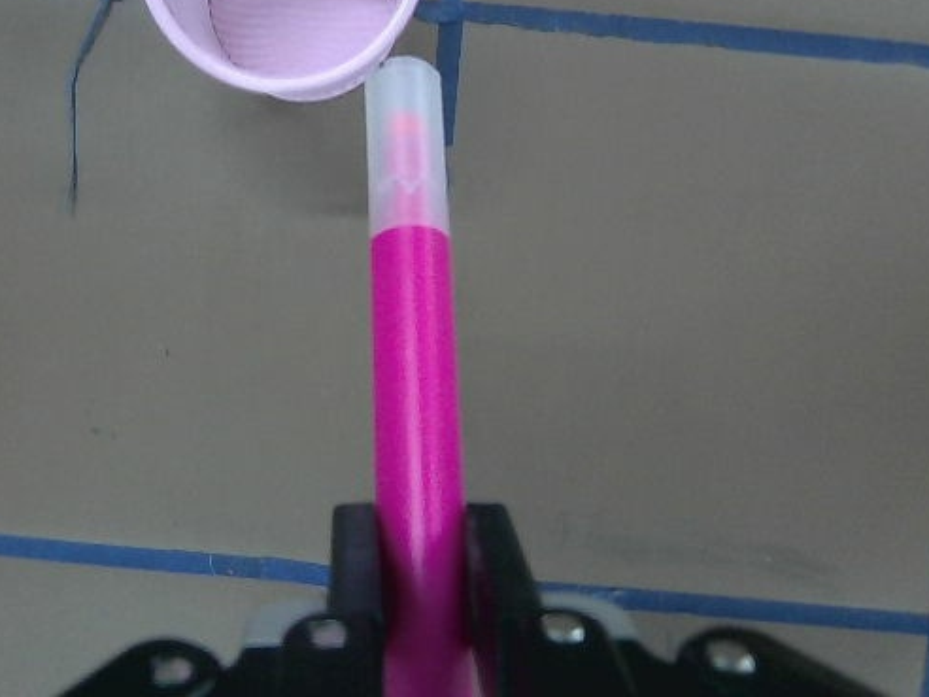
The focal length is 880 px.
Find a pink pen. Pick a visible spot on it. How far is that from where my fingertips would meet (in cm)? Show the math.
Where the fingertips would meet: pixel (419, 560), depth ≈ 16.0 cm
Pink pen: pixel (420, 490), depth ≈ 15.1 cm
Ahead = object depth - fingertip depth = 15.1 - 16.0 = -0.9 cm
Right of the fingertips ≈ -0.1 cm
Down from the fingertips ≈ -1.5 cm
Straight-line distance = √(ahead² + right² + down²) = √((-0.9)² + (-0.1)² + (-1.5)²) = 1.8 cm
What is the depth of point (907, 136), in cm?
36.4
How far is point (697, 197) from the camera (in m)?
0.368
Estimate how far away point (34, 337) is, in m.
0.381
